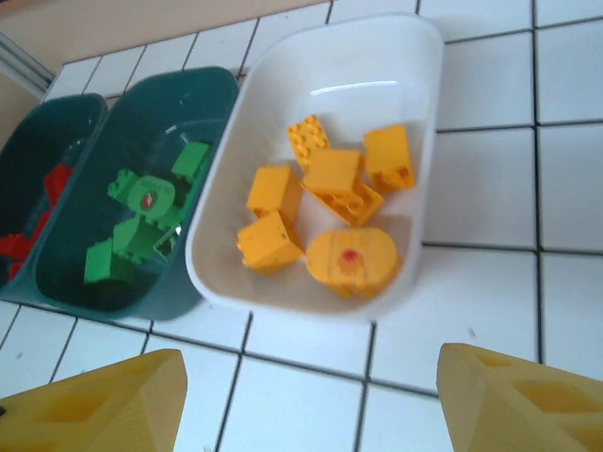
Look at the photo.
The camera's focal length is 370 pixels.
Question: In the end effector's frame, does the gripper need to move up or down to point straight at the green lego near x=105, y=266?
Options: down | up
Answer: down

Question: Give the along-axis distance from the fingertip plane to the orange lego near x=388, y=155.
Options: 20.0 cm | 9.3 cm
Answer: 20.0 cm

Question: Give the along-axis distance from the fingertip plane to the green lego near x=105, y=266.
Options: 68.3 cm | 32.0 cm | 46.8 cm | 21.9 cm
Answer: 21.9 cm

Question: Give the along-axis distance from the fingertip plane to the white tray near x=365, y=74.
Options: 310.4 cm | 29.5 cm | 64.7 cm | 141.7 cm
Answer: 29.5 cm

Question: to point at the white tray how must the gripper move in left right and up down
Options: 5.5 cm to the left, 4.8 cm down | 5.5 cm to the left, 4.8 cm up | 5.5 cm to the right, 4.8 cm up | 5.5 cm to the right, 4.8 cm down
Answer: 5.5 cm to the right, 4.8 cm up

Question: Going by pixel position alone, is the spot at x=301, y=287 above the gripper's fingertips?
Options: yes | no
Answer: yes

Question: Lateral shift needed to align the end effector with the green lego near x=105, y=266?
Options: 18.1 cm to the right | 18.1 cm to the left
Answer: 18.1 cm to the left

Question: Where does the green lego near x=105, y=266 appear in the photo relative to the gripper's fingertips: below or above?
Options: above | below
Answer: above

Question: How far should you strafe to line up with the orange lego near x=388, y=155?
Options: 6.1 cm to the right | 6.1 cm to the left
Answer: 6.1 cm to the right

